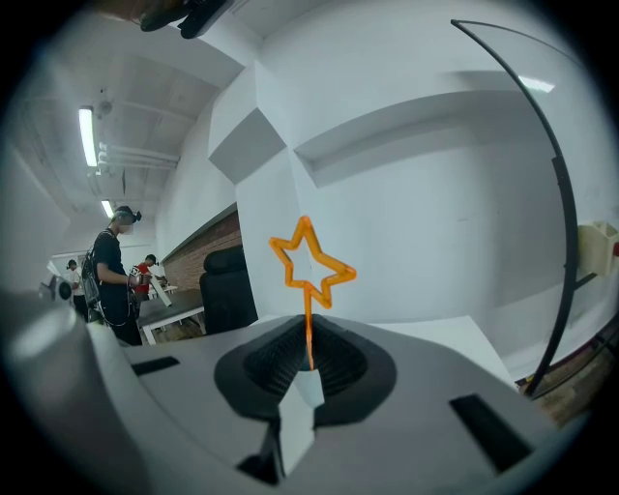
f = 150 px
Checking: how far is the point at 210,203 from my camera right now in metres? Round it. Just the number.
1.03
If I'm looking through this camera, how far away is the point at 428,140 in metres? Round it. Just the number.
0.41
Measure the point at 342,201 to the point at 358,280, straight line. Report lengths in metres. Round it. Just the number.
0.36
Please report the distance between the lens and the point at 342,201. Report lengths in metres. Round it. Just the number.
0.63
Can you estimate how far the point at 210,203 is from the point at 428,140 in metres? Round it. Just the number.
1.43
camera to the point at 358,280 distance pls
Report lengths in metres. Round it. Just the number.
0.62
